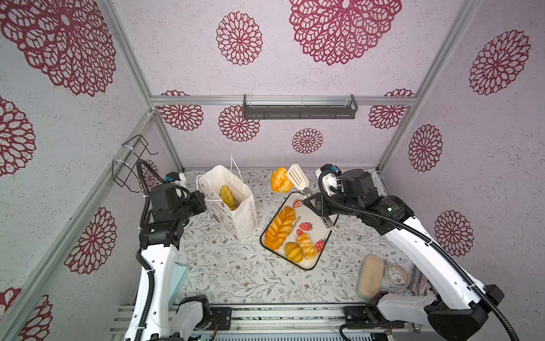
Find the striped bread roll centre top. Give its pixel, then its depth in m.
(227, 198), 0.955 m
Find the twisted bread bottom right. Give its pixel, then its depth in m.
(309, 251), 0.882 m
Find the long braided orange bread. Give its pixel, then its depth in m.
(278, 231), 0.955 m
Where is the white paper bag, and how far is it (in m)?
(224, 192), 0.963 m
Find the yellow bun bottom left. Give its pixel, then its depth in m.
(293, 252), 0.872 m
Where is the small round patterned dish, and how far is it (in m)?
(398, 281), 0.846 m
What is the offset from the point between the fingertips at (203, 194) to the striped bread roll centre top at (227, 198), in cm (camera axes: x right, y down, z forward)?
4.2, 2.2, 21.0
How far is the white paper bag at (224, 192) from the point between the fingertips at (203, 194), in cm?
21.9
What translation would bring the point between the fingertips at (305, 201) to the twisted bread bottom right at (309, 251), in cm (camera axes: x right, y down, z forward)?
4.7, 21.9, 19.2
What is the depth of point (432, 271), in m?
0.42
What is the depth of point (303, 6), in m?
0.71
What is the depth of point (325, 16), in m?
0.73
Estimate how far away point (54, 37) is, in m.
0.54
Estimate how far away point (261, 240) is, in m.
0.94
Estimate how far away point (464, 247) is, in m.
0.75
